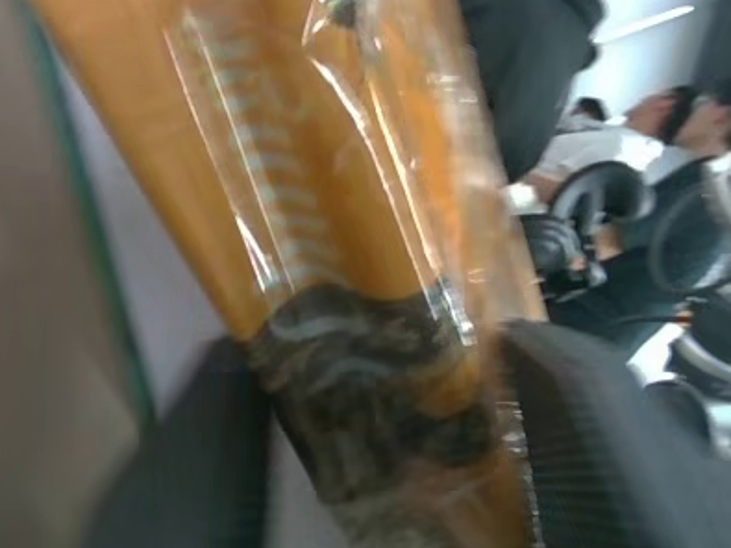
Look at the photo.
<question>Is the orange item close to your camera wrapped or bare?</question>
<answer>It is wrapped in a clear, shiny covering.</answer>
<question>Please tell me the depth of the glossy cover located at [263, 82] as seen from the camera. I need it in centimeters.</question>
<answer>6.6cm.</answer>
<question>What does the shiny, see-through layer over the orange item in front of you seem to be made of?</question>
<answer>Clear plastic film</answer>
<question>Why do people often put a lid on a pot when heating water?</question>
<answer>A lid keeps heat in, so the water boils sooner.</answer>
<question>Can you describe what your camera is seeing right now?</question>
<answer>A shiny orange package with a dark patterned area fills the middle of my view, with dark, blurry gripper fingers on either side of it. In the background on the right, people in light tops appear sideways near some black equipment and cables. The picture is quite blurry, so finer details are hard to make out.</answer>
